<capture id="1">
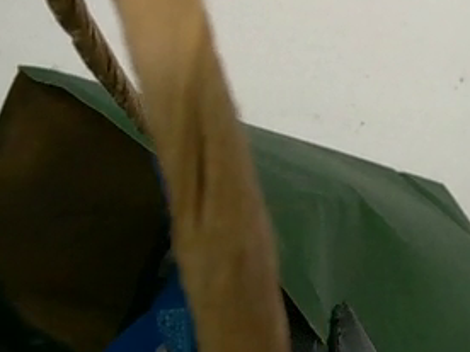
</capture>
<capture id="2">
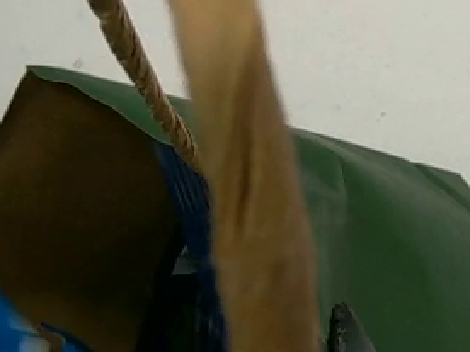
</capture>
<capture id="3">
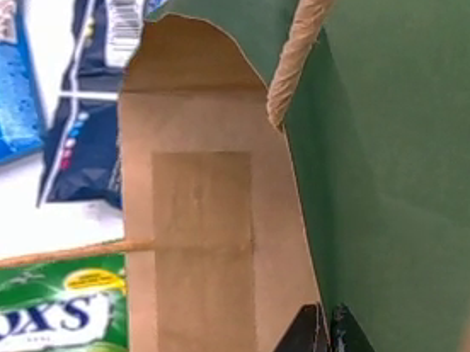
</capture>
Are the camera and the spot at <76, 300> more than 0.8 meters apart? no
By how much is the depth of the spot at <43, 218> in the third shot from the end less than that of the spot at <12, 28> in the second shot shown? 0.333 meters
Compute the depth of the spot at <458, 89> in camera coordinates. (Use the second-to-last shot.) 0.478 meters
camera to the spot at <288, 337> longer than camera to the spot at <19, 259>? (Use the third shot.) no
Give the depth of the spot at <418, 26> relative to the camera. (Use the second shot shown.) 0.508 meters
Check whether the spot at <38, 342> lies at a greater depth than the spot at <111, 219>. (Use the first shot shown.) no
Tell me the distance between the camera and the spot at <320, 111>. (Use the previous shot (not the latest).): 0.483 meters
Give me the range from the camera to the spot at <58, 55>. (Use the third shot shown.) 0.441 meters
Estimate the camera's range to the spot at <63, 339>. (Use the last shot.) 0.360 meters
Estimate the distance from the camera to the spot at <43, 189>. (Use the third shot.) 0.379 meters
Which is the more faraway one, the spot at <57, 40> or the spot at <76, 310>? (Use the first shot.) the spot at <57, 40>
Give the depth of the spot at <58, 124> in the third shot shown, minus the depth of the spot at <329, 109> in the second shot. -0.086 meters
